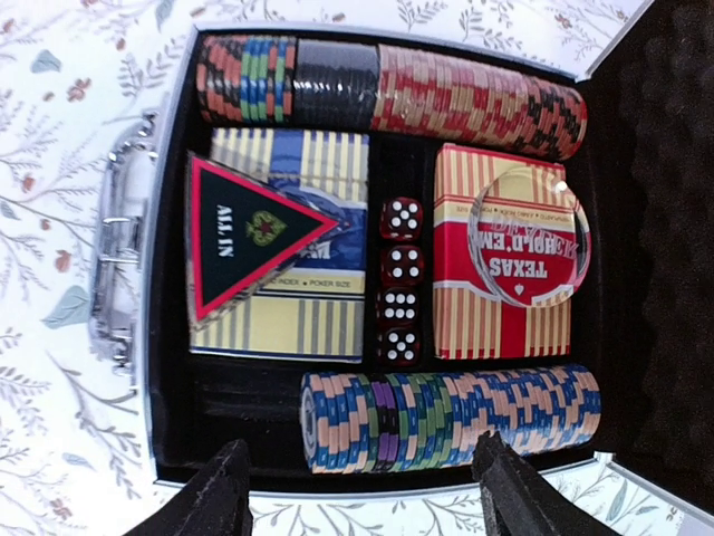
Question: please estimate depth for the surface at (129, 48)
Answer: Estimated at 16.8 cm.

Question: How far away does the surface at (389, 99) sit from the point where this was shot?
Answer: About 14.3 cm.

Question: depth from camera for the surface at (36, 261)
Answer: Somewhere near 14.9 cm.

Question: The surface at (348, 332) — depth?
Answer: 13.8 cm, roughly.

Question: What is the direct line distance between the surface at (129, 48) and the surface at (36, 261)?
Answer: Approximately 13.0 cm.

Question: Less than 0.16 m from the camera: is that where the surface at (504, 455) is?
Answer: Yes

